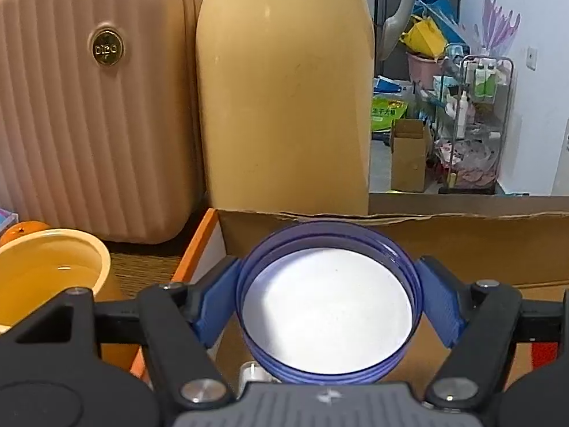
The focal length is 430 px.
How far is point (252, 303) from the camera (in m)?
0.14
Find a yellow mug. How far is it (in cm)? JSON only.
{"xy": [39, 265], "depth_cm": 22.6}
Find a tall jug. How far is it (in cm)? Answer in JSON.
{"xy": [286, 29], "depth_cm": 27.3}
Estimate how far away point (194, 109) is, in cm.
31.9
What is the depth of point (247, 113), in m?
0.29
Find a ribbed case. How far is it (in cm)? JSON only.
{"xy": [37, 130], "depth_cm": 28.7}
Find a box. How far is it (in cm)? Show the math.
Pixel: (411, 140)
Endpoints: (392, 155), (427, 155)
Size in pixels = 427 - 392 = 35 px
True size ≈ 17.1 cm
Depth = focal length · true size / size in pixels = 430 · 17.1 / 35 = 210.1 cm
